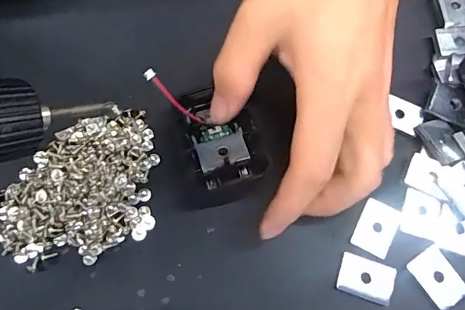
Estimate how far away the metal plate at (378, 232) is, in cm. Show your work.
Edge pixels: (387, 205), (365, 252)
Real span ≈ 2.9 cm
Span in the image = √((387 − 365)² + (252 − 205)²) = 52 px
Focal length ≈ 420 px
Depth = focal length × real span / span in the image = 420 × 2.9 / 52 = 23.4 cm
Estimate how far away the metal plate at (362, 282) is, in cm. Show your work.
Edge pixels: (339, 269), (393, 289)
Real span ≈ 3.1 cm
Span in the image = √((393 − 339)² + (289 − 269)²) = 58 px
Depth = focal length × real span / span in the image = 420 × 3.1 / 58 = 22.4 cm
